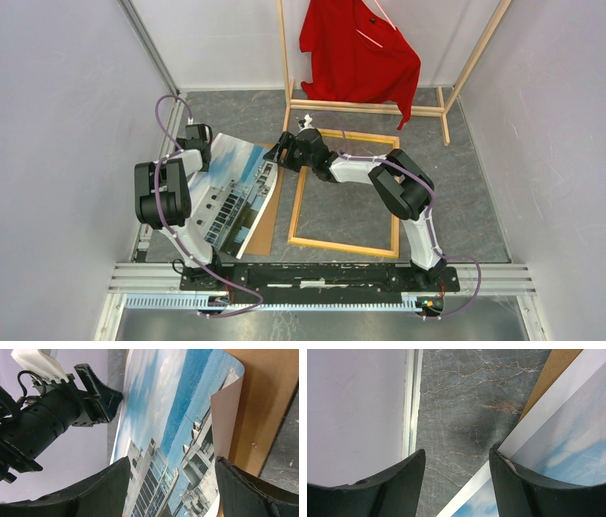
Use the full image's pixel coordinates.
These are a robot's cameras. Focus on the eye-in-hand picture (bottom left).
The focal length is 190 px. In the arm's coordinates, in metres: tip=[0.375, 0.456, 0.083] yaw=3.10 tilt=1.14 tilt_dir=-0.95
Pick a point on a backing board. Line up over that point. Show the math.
Backing board: pixel (271, 385)
Going straight down, the gripper lands at: (229, 452)
Offset right in the picture ≈ 0.042 m
Offset up in the picture ≈ 0.059 m
Picture right, in the arm's axes = (cos(yaw), sin(yaw)) = (cos(3.10), sin(3.10)) = (-0.999, 0.042)
Picture up, in the arm's axes = (-sin(yaw), cos(yaw)) = (-0.042, -0.999)
Move = offset right · picture right + offset up · picture up = 0.042 · (-0.999, 0.042) + 0.059 · (-0.042, -0.999) = (-0.044, -0.057) m
Goal = tip + move = (0.375, 0.456) + (-0.044, -0.057) = (0.331, 0.399) m
Distance to move = √((-0.044)² + (-0.057)²) = 0.072 m
Lined up before the move (within 0.02 m)? 0.072 ≥ 0.02, so no
